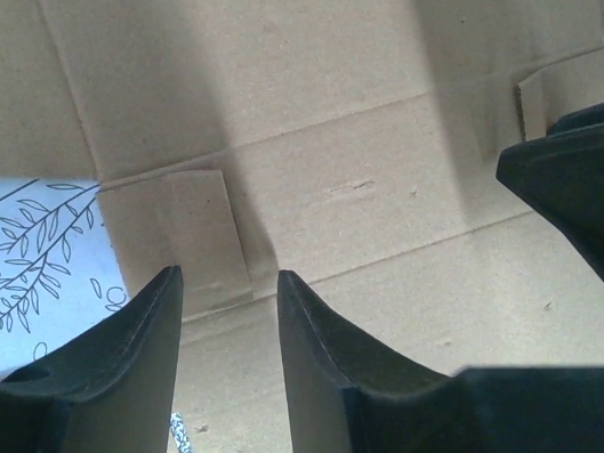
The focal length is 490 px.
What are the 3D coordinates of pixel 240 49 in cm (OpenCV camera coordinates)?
(-1.8, -5.2, 14.2)

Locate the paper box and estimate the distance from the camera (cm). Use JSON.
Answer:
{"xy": [266, 74], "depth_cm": 14.6}

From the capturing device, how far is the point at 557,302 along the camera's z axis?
196mm

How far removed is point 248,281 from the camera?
0.160 meters

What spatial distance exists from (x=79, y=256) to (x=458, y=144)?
0.127 metres

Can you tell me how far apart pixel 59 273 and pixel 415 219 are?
0.116 meters

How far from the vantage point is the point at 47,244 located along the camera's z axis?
0.456 feet

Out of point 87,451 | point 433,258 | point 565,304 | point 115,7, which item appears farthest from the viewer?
point 565,304

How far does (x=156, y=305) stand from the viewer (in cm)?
10.7

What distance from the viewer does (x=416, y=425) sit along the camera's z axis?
47 mm

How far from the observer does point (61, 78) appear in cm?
13.0

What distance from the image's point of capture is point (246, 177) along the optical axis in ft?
0.498

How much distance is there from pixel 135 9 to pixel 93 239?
6.8 cm

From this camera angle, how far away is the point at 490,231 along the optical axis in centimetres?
18.1

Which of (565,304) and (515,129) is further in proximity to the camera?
(565,304)

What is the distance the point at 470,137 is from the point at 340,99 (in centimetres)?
4.8

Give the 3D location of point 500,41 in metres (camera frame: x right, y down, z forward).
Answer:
(0.063, -0.060, 0.165)

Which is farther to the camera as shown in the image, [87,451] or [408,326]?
[408,326]
